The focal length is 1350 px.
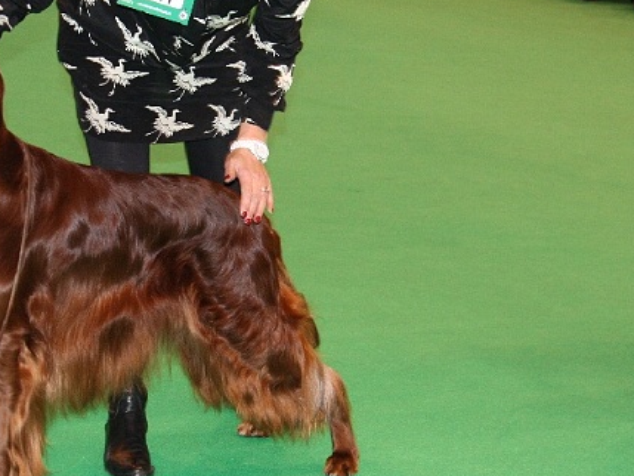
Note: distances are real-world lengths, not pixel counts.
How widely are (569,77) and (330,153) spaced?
8.97 ft

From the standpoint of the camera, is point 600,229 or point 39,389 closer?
point 39,389

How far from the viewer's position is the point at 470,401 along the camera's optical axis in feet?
12.2

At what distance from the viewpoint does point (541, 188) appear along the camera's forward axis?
19.2 feet

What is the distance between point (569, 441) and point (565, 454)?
0.09 m

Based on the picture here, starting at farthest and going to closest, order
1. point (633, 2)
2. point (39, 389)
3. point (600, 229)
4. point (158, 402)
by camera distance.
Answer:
point (633, 2) → point (600, 229) → point (158, 402) → point (39, 389)

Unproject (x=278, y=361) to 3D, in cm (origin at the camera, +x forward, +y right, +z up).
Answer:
(313, -9, -28)

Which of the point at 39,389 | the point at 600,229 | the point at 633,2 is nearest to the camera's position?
the point at 39,389

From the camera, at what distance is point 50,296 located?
287cm

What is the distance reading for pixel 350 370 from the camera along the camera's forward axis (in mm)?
3847

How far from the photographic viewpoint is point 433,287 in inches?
179

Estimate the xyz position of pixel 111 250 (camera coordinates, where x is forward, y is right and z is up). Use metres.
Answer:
(2.92, -0.45, -0.03)

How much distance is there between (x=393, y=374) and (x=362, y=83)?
4018 mm

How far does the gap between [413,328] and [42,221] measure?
5.41 feet

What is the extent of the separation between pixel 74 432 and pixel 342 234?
181 cm

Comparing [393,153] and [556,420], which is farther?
[393,153]

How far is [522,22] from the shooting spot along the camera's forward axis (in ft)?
33.9

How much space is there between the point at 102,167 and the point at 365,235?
1.97m

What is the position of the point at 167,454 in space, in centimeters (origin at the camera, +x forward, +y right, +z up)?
(332, -37, -53)

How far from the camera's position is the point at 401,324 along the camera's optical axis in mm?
4207

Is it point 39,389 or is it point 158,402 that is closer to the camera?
point 39,389

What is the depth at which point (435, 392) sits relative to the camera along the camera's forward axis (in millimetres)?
3747

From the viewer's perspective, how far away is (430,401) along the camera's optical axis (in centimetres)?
369
